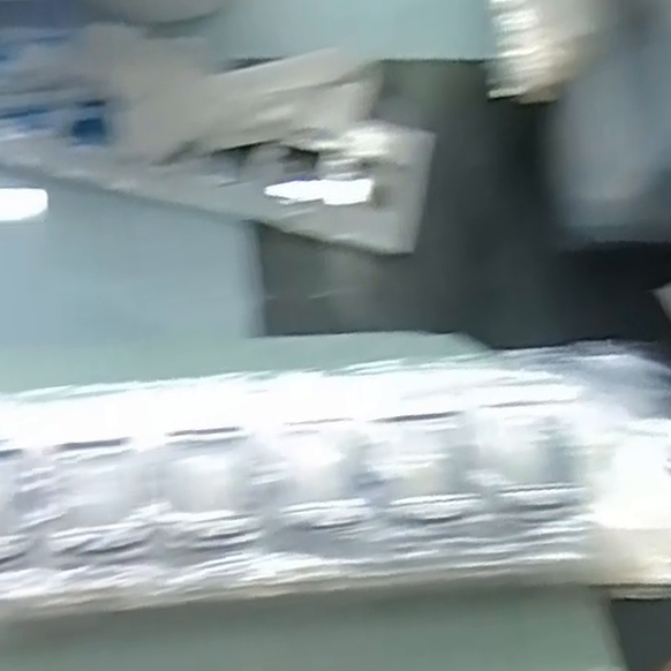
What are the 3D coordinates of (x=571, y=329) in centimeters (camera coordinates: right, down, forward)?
(13.8, -0.2, 54.0)

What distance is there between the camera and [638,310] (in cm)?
52.3

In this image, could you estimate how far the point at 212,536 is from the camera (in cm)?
30.0

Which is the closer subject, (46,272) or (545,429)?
(545,429)

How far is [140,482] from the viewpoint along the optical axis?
308 mm

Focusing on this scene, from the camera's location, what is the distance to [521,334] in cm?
56.4

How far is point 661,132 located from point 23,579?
340mm

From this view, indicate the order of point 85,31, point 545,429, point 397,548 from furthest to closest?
1. point 85,31
2. point 545,429
3. point 397,548

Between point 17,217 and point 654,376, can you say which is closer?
point 654,376

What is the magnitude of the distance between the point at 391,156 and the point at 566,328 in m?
0.151

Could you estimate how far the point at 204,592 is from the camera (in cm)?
29.4

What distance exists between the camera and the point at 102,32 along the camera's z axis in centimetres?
51.4

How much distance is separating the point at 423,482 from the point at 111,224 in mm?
364

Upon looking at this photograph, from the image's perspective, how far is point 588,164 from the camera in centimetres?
46.3

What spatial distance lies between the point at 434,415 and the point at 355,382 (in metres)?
0.033

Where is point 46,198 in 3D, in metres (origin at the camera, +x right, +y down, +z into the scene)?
(-0.200, -0.094, 0.590)

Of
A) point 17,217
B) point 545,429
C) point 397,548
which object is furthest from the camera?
point 17,217

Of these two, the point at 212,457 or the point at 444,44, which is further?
the point at 444,44

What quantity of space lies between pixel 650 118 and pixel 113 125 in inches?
10.51

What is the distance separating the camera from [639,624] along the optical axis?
37.7 cm

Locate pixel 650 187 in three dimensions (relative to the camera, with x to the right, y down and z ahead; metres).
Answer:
(0.147, -0.068, 0.443)

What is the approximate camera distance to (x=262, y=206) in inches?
18.42

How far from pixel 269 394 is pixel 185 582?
8.1cm
